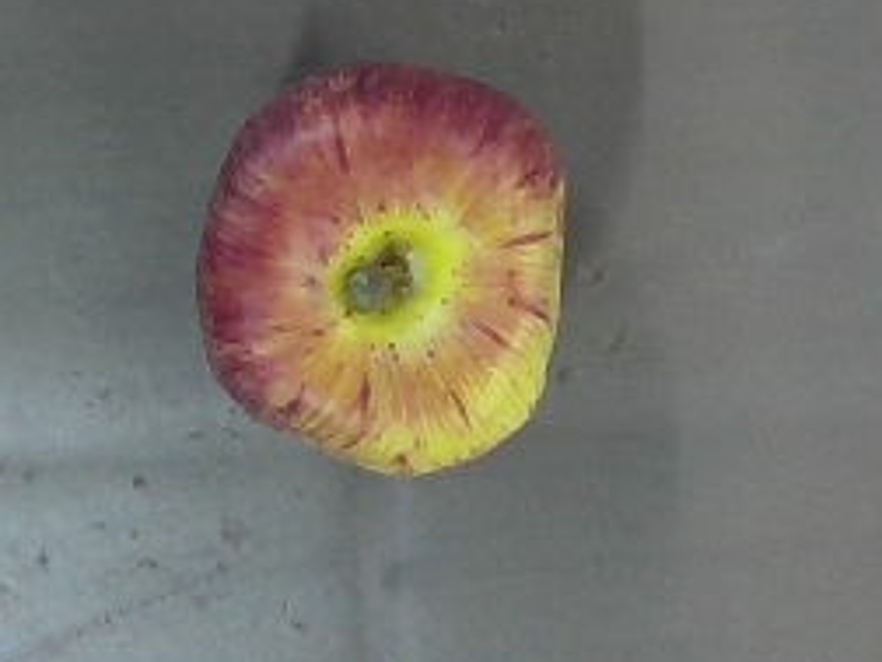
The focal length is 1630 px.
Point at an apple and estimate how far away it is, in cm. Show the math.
Location: (376, 281)
Edge pixels: (344, 456), (422, 68)
Size in the image = sqrt((422 - 344)^2 + (456 - 68)^2) = 396 px
True size: about 6.4 cm
Depth = focal length * true size / size in the image = 1630 * 6.4 / 396 = 26.3 cm
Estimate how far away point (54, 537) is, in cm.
33.1
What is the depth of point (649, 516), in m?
0.328
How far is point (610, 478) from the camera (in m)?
0.328
